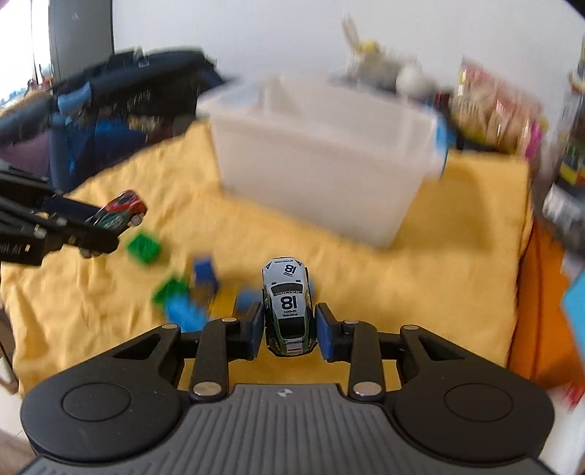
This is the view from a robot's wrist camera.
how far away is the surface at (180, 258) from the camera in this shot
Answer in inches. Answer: 10.6in
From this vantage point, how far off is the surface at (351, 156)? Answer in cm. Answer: 22.6cm
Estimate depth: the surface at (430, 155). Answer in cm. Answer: 20.4cm
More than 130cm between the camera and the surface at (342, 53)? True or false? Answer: false
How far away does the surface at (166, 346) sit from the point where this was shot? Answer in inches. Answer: 2.8in
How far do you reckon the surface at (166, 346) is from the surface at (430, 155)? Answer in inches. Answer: 9.2in
